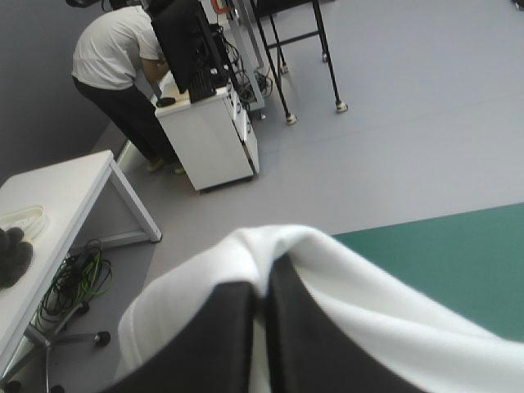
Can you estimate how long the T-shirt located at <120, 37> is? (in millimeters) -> Around 521 millimeters.
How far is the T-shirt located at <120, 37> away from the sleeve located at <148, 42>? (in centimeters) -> Around 14.7 centimeters.
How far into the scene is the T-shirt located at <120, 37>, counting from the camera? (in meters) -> Around 2.223 meters.
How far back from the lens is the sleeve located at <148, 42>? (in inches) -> Around 88.8 inches.
